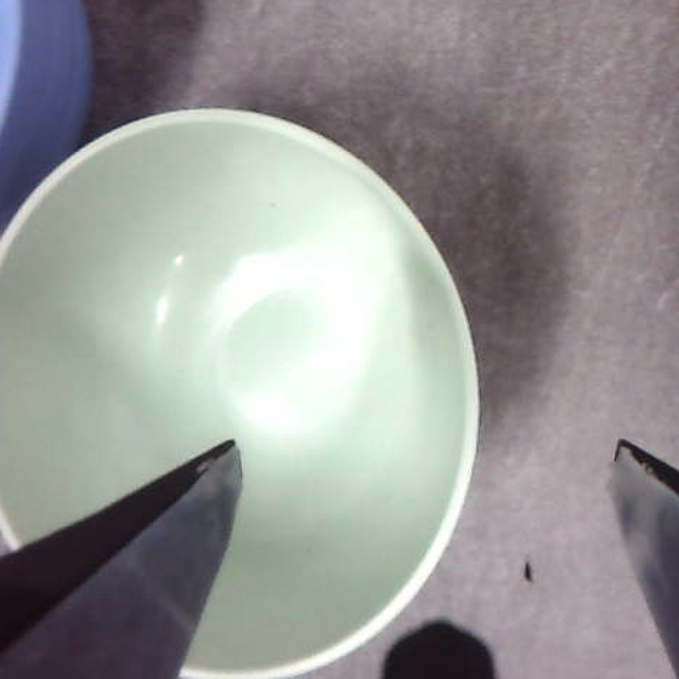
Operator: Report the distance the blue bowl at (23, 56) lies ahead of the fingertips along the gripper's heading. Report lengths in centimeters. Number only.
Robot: 6.6
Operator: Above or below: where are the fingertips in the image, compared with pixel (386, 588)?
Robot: Above
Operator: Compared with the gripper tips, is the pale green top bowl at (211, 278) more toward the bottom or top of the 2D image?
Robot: Top
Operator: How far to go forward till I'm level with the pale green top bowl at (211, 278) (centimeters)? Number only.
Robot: 8.2
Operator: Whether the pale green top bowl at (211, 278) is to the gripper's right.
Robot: No
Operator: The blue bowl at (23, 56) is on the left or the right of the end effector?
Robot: left
